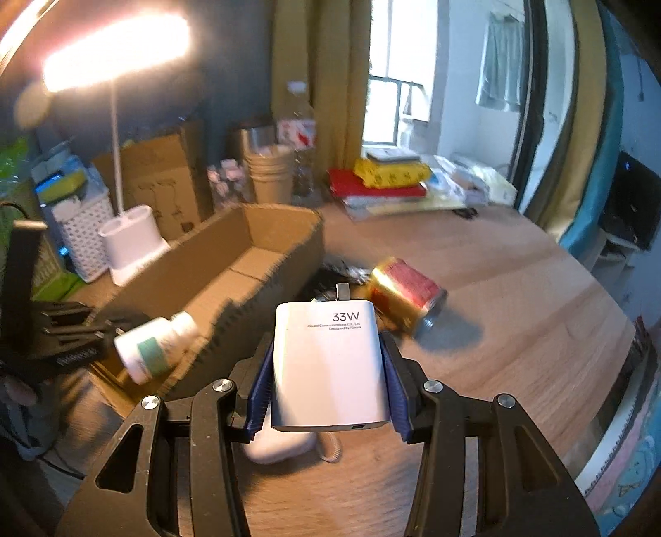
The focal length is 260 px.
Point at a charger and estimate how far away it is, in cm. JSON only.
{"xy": [329, 364], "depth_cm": 9.6}
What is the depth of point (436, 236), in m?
0.381
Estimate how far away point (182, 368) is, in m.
0.125
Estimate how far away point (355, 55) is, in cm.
33.6
